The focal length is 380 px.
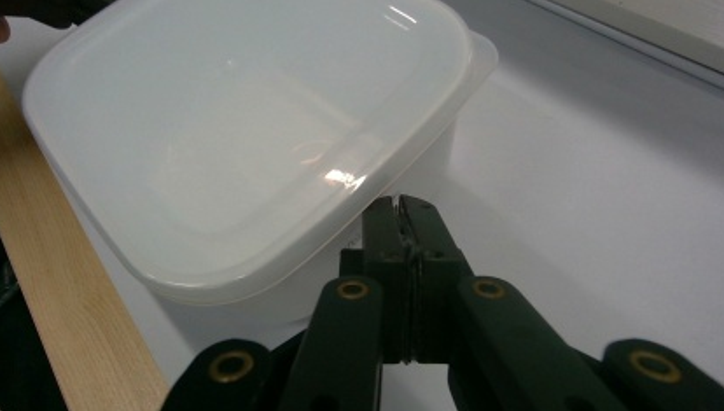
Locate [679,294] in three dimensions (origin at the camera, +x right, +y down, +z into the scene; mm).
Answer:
(109, 31, 130)

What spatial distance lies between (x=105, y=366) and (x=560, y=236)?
7.29 inches

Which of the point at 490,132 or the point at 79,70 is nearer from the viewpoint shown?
the point at 79,70

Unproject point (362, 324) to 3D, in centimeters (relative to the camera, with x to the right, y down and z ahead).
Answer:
(0.0, 1.9, 6.0)

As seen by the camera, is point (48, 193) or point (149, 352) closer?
point (149, 352)

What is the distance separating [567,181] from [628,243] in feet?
0.10

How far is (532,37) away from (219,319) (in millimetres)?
194

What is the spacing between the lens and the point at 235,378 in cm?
5.2

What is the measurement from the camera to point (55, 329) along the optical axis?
0.522ft

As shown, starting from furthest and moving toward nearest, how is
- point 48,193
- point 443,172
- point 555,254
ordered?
point 48,193 → point 443,172 → point 555,254

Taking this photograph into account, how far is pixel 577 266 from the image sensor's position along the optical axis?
139 millimetres

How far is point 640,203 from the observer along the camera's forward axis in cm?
14.5

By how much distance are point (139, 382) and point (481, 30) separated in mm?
224

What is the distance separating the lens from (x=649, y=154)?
6.03 inches

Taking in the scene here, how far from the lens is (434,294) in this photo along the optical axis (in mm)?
74

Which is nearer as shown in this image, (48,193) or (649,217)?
(649,217)

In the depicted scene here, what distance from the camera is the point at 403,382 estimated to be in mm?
130

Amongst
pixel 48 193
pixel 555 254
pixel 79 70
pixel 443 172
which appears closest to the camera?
pixel 79 70

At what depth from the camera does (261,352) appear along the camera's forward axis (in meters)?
0.06

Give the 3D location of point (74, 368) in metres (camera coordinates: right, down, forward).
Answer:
(-0.115, 0.065, 0.151)

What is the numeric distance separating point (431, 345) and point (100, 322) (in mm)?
150

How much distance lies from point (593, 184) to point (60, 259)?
0.23m

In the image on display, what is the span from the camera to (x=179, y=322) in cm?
14.9
